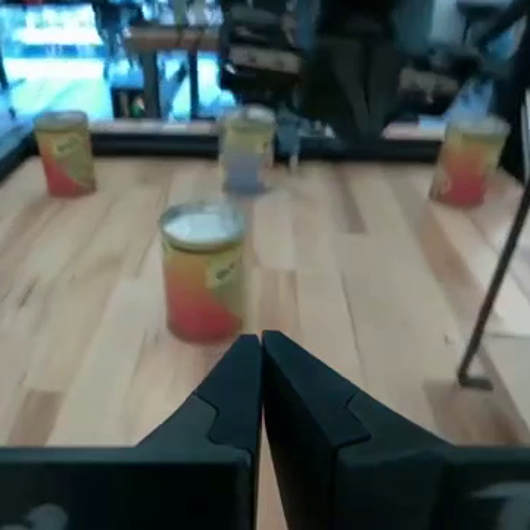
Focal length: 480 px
- hey, is the gripper to the right of the thin black post at <468, 382> right now?
a: No
b: Yes
- a
- Does moving the gripper forward 9 cm result in the fingertips passing the thin black post at <468, 382>?
a: Yes
b: No
- b
